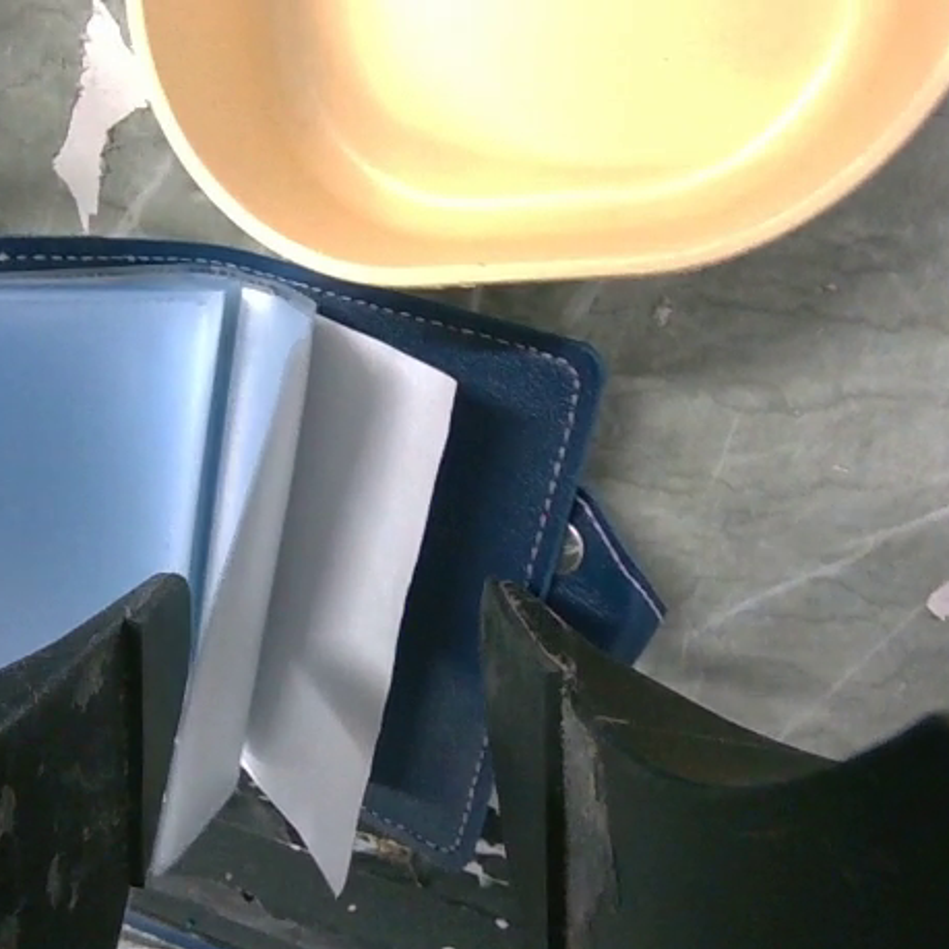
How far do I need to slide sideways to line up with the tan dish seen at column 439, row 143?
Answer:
1.8 cm right.
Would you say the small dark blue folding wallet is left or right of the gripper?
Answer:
Right.
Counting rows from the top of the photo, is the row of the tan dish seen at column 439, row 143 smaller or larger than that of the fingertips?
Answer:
Smaller.
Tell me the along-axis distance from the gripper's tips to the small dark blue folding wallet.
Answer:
About 2.0 cm.
